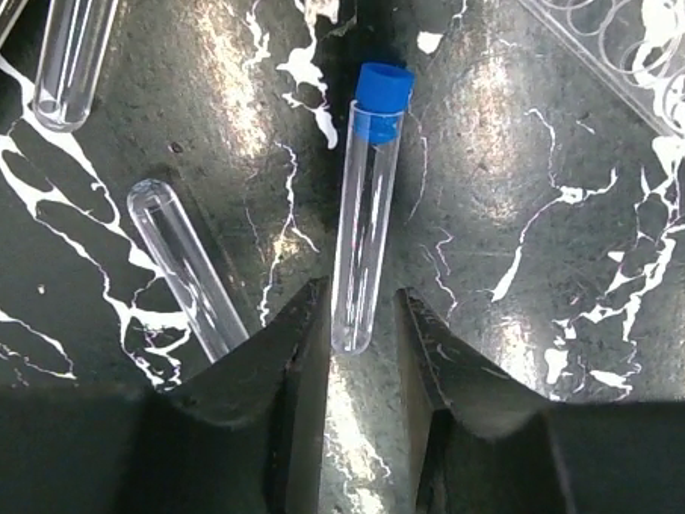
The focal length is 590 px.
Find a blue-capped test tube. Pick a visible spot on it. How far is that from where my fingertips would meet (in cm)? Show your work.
Where the fingertips would meet: pixel (366, 296), depth ≈ 14.9 cm
Blue-capped test tube: pixel (383, 92), depth ≈ 13.5 cm
Ahead = object depth − fingertip depth = 13.5 − 14.9 = -1.4 cm
Right of the fingertips ≈ 0.4 cm
Down from the fingertips ≈ -4.8 cm
Distance = √(ahead² + right² + down²) = √((-1.4)² + 0.4² + (-4.8)²) = 5.0 cm
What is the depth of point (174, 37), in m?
0.139
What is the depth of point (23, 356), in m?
0.183
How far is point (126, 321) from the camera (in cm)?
17.7
